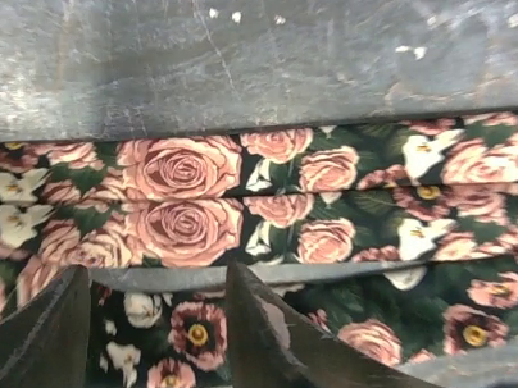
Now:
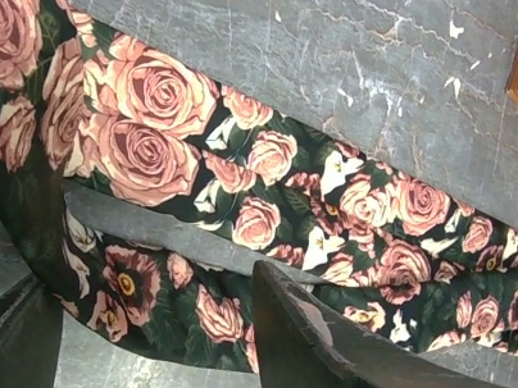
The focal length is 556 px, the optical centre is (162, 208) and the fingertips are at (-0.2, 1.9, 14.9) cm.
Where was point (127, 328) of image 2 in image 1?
[195, 380]
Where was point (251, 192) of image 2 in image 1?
[310, 217]
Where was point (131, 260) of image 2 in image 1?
[200, 312]
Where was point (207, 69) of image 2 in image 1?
[215, 119]
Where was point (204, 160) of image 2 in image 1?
[247, 208]
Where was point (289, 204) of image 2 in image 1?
[362, 210]
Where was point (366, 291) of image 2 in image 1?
[496, 261]
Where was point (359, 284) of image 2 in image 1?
[490, 255]
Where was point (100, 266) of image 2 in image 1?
[165, 333]
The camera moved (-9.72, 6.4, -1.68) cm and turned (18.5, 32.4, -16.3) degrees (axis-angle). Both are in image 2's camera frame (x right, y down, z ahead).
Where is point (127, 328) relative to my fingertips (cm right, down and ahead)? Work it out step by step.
Match in image 1: (195, 380)
Lens distortion: small
Corrected for the turn = (195, 380) rotated by (-18.5, -32.4, 16.3) degrees = (-284, 617)
Shift in x = -284 - 127 = -411 px
Pixels from centre = -284 - 162 = -446 px
Depth = (focal length × move right - pixels from centre × move ahead) / shift = (556 × (-9.72) - (-446) × (-1.68)) / (-411) = (-5404.32 - 749.28) / (-411) = -6153.6 / (-411) = 15.0 cm
Right of the camera = (x - centre x) × depth / focal length = (127 - 162) × 15.0 / 556 = -0.9 cm
Down from the camera = (y - centre y) × depth / focal length = (328 - 208) × 15.0 / 556 = 3.2 cm
Offset = (right, down, depth) - fingertips = (-0.9, 3.2, 15.0) - (-0.2, 1.9, 14.9) = (-0.7, 1.3, 0.1) cm
Between the fingers? yes
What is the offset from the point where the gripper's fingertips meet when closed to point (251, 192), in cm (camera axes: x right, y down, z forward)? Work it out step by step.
Match in image 1: (310, 217)
Lens distortion: small
Corrected for the turn = (310, 217) rotated by (-18.5, -32.4, 16.3) degrees = (-51, 406)
Shift in x = -51 - 251 = -302 px
Pixels from centre = -51 - 162 = -213 px
Depth = (focal length × move right - pixels from centre × move ahead) / shift = (556 × (-9.72) - (-213) × (-1.68)) / (-302) = (-5404.32 - 357.84) / (-302) = -5762.16 / (-302) = 19.1 cm
Right of the camera = (x - centre x) × depth / focal length = (251 - 162) × 19.1 / 556 = 3.1 cm
Down from the camera = (y - centre y) × depth / focal length = (192 - 208) × 19.1 / 556 = -0.5 cm
Offset = (right, down, depth) - fingertips = (3.1, -0.5, 19.1) - (-0.2, 1.9, 14.9) = (3.3, -2.4, 4.2) cm
Between the fingers? no
